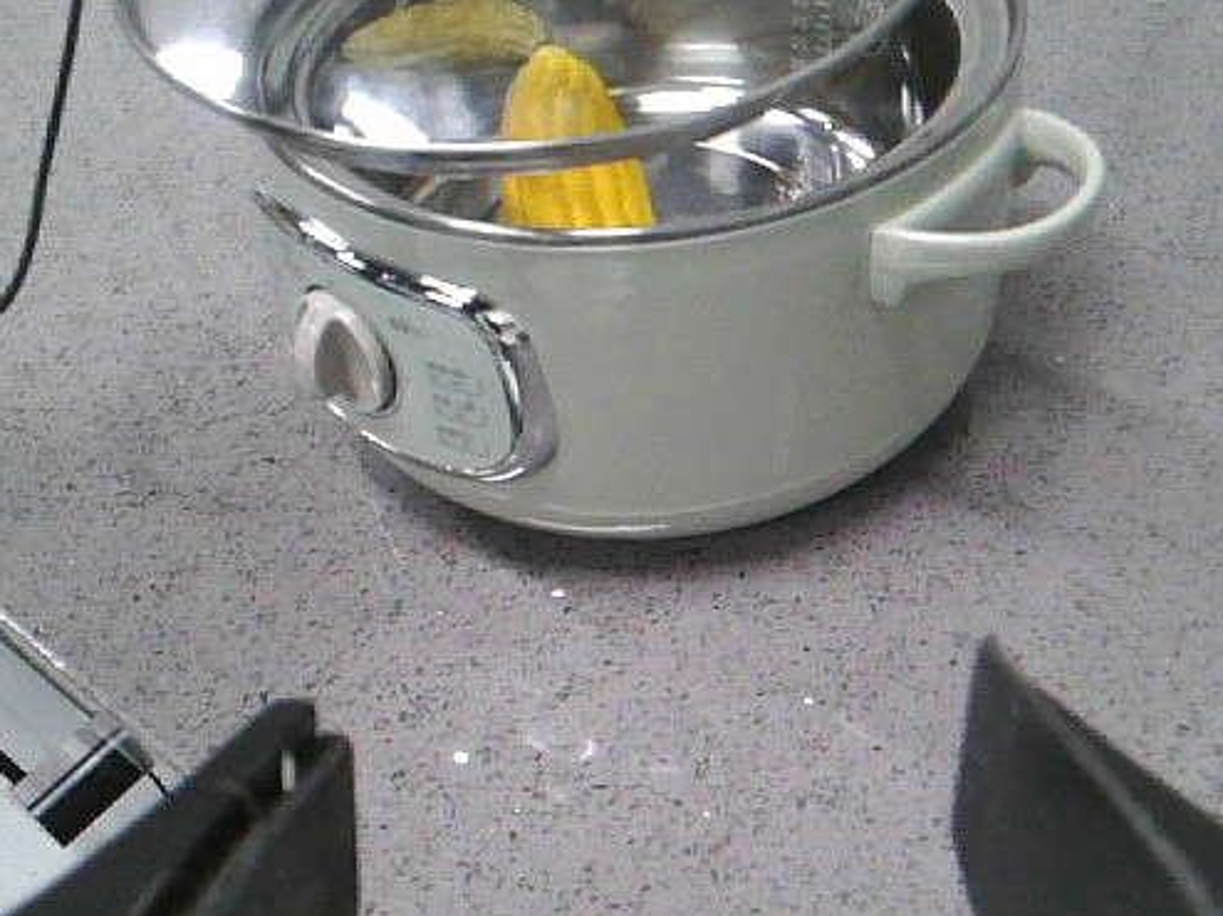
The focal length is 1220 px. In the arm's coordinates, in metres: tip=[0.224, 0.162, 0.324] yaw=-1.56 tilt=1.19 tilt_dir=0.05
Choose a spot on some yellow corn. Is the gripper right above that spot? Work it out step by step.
Yellow corn: at (583, 196)
Where the gripper would land: below the image
Gap right in the image ≈ -0.027 m
Gap up in the image ≈ 0.276 m
Image right, in the arm's axes = (cos(yaw), sin(yaw)) = (cos(-1.56), sin(-1.56)) = (0.011, -1.000)
Image up, in the arm's axes = (-sin(yaw), cos(yaw)) = (1.000, 0.011)
Move = gap right × image right + gap up × image up = -0.027 × (0.011, -1.000) + 0.276 × (1.000, 0.011) = (0.276, 0.030) m
New position = tip + move = (0.224, 0.162) + (0.276, 0.030) = (0.500, 0.192) m
Length of the move = √(0.276² + 0.030²) = 0.278 m
Lined up (within 0.02 m)? 0.278 ≥ 0.02, so no
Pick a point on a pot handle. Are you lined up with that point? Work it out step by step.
Pot handle: at (979, 251)
Where the gripper would land: below the image
Gap right in the image ≈ 0.078 m
Gap up in the image ≈ 0.195 m
Image right, in the arm's axes = (cos(yaw), sin(yaw)) = (cos(-1.56), sin(-1.56)) = (0.011, -1.000)
Image up, in the arm's axes = (-sin(yaw), cos(yaw)) = (1.000, 0.011)
Move = gap right × image right + gap up × image up = 0.078 × (0.011, -1.000) + 0.195 × (1.000, 0.011) = (0.196, -0.076) m
New position = tip + move = (0.224, 0.162) + (0.196, -0.076) = (0.420, 0.086) m
Length of the move = √(0.196² + (-0.076)²) = 0.210 m
Lined up (within 0.02 m)? 0.210 ≥ 0.02, so no
